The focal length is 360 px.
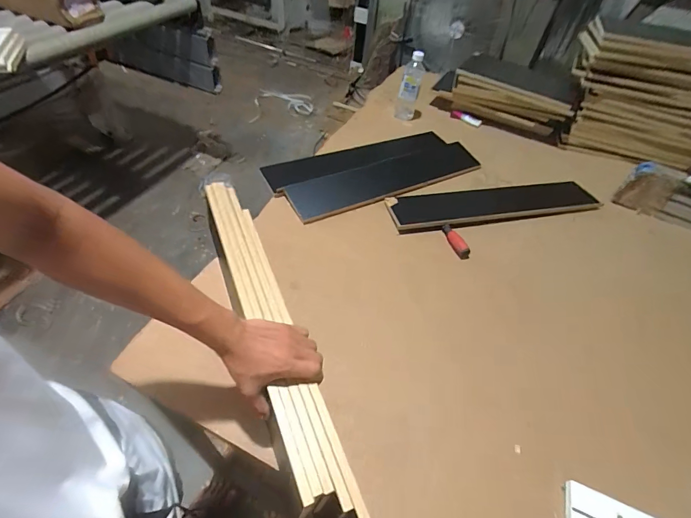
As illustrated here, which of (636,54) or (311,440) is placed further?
(636,54)

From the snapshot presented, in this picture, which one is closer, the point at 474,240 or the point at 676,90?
the point at 474,240

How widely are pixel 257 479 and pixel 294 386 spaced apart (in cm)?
90.0

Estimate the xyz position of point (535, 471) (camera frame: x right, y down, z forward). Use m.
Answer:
(0.284, 0.317, 0.534)

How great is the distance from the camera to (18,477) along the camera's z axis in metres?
0.220

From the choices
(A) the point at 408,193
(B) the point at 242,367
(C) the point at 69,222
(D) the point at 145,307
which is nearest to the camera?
(C) the point at 69,222

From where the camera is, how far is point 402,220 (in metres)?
0.862

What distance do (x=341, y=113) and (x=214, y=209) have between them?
2348 mm

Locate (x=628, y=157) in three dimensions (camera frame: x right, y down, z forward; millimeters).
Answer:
(921, -331, 1164)

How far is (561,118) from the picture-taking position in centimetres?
117.9

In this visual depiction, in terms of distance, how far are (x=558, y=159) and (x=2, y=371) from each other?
1383mm

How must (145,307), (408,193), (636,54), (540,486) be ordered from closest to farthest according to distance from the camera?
(145,307) < (540,486) < (408,193) < (636,54)

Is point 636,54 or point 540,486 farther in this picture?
point 636,54

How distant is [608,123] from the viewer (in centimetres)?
115.3

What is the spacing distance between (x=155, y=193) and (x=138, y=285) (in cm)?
197.0

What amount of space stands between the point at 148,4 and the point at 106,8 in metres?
0.176

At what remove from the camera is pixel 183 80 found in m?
1.883

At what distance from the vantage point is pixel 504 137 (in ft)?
4.027

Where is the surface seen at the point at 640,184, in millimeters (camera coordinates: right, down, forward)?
(786, -199, 954)

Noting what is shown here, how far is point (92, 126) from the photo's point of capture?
2.330 m

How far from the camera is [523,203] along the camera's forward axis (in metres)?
0.957

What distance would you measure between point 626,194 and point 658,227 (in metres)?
0.115

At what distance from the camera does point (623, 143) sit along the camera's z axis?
1155 mm
